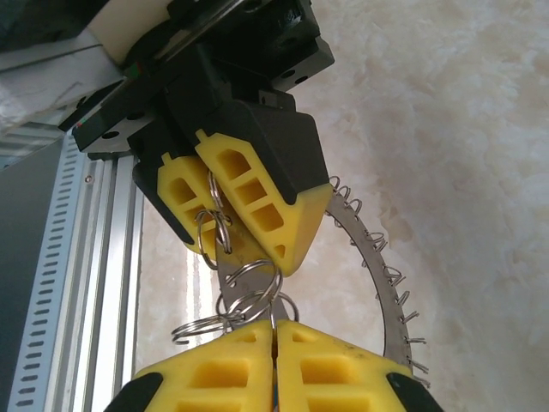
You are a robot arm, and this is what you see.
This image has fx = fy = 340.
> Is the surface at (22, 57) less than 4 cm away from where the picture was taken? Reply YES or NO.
NO
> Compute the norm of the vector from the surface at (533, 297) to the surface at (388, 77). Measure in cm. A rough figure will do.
approx. 29 cm
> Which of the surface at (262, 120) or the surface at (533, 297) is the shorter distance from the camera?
the surface at (262, 120)
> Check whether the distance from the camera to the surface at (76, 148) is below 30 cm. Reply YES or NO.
NO
